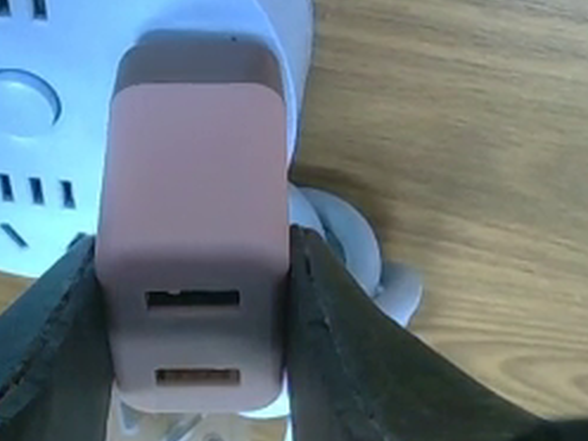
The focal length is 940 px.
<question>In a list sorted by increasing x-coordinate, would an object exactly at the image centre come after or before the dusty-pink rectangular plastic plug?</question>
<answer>after</answer>
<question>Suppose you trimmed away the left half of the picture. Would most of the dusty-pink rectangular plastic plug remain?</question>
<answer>no</answer>
